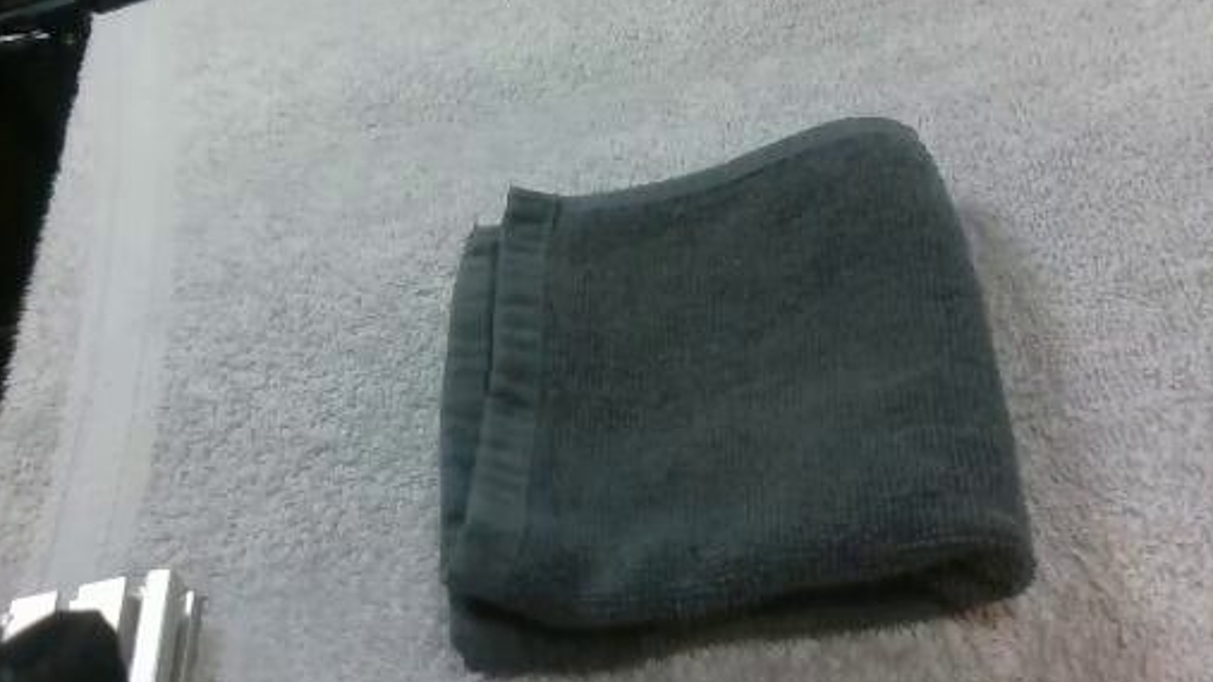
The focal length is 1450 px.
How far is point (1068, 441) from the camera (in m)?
0.36
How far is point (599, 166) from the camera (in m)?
0.47
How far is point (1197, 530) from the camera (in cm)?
34.0
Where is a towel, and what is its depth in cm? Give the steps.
Location: (728, 408)
Opposite edges: (444, 451), (990, 349)
Size in pixels = √((990 − 444)² + (451 − 349)²) = 555 px
True size ≈ 13.9 cm
Depth = focal length × true size ÷ size in pixels = 1450 × 13.9 ÷ 555 = 36.3 cm
